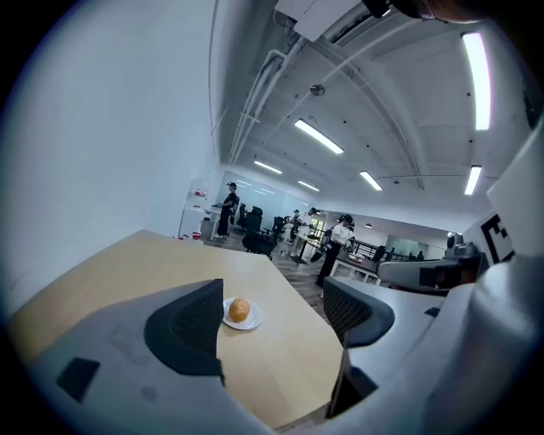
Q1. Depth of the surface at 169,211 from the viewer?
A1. The surface at 169,211 sits about 1.14 metres away.

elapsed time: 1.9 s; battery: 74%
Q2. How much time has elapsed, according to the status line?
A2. The elapsed time is 1.9 s.

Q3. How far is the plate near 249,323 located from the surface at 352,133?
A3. The distance is about 3.69 metres.

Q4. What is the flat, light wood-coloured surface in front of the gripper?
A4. A table top

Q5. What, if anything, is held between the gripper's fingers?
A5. Nothing, it's open

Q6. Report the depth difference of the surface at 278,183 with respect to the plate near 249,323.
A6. Roughly 4.89 metres.

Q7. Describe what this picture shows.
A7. An open gripper with dark fingers faces a round orange-brown item on a white plate on a light table, with people and desks in a large room behind.

